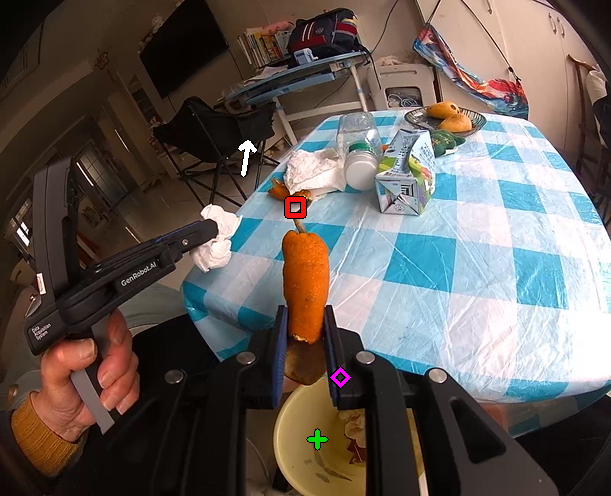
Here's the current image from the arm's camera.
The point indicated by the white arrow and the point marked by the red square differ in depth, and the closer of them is the point marked by the red square.
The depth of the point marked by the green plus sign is 0.339 m.
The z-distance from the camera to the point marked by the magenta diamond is 0.072 m.
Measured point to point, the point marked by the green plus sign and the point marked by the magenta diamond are 0.402 m apart.
